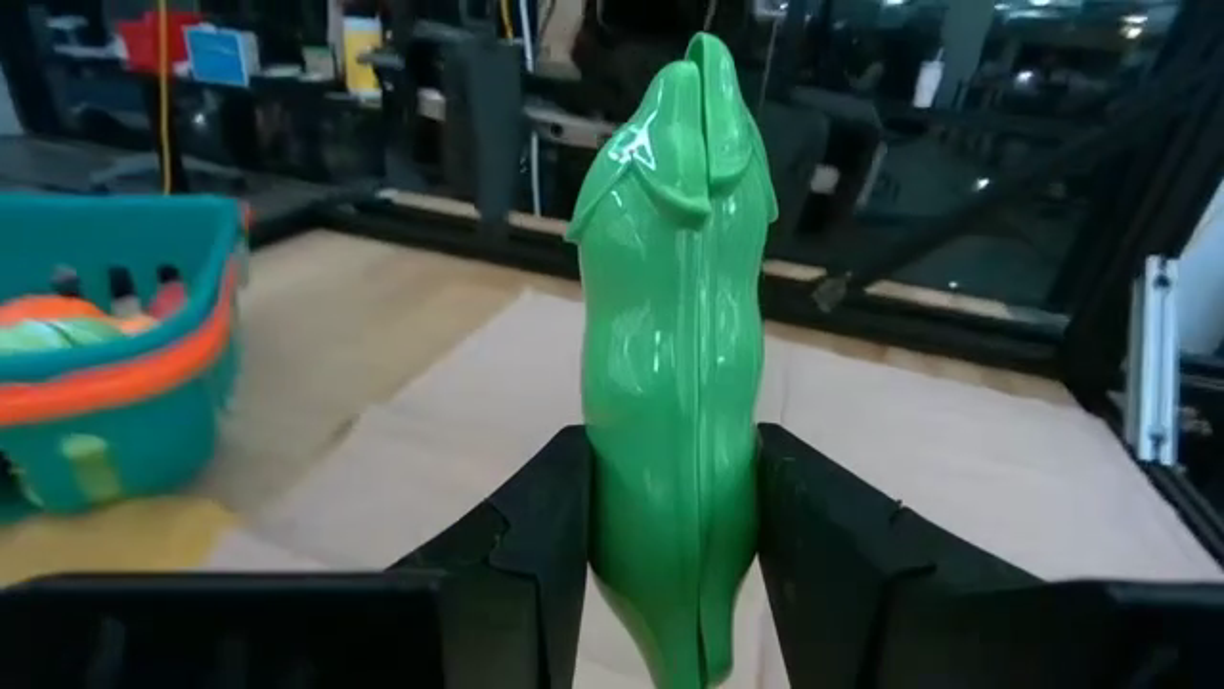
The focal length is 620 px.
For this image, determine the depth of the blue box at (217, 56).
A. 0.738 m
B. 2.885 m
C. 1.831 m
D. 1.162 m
C. 1.831 m
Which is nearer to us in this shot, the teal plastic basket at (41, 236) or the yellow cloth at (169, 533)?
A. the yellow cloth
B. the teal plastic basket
A. the yellow cloth
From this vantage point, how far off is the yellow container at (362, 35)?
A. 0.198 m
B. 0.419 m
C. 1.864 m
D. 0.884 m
C. 1.864 m
